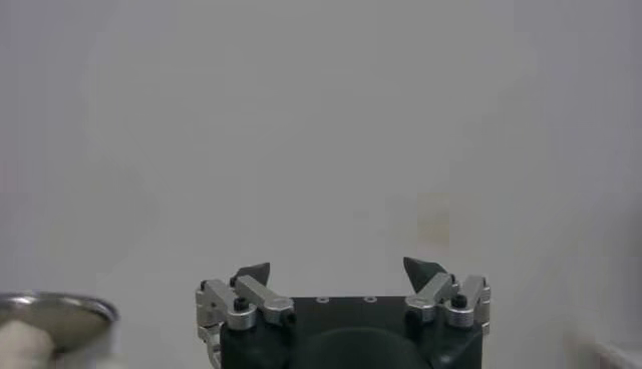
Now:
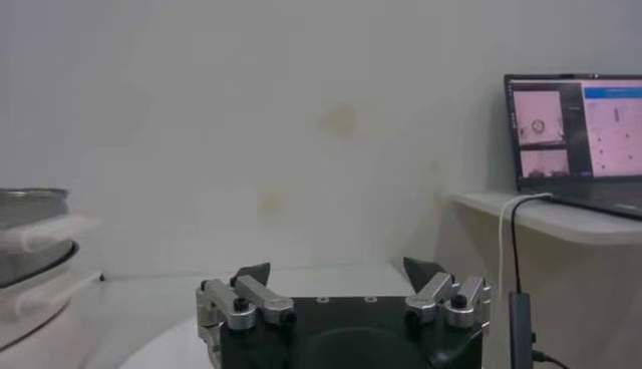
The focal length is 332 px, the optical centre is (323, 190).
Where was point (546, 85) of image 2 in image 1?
out of view
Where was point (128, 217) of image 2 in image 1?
[189, 313]
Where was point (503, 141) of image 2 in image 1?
out of view
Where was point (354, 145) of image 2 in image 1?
[452, 259]
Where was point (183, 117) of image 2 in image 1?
[258, 211]
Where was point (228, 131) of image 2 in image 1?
[304, 230]
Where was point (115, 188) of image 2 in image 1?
[181, 280]
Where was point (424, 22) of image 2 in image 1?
[548, 114]
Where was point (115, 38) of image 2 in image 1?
[205, 129]
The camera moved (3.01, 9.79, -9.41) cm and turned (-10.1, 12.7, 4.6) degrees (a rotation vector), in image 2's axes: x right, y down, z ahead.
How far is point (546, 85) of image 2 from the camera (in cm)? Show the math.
Match in image 1: out of view, so can't triangulate
Depth by eye ~ 72.3 cm
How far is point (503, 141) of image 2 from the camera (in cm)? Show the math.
Match in image 1: out of view, so can't triangulate
Depth by eye ~ 76.2 cm
